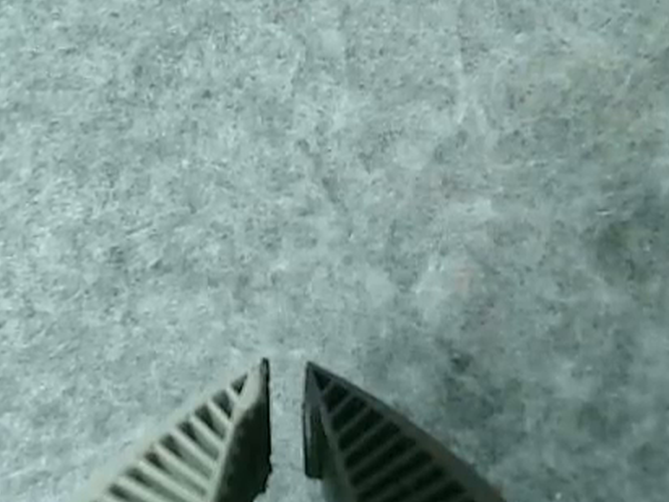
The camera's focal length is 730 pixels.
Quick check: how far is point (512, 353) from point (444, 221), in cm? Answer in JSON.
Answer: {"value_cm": 3.0}
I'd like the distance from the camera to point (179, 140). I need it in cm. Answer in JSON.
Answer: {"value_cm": 16.7}
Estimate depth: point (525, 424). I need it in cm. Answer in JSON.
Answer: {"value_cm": 13.9}
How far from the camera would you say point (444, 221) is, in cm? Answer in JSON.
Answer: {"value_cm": 15.2}
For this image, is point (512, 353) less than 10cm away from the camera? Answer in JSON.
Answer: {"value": false}
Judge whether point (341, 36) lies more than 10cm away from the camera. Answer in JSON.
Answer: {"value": true}
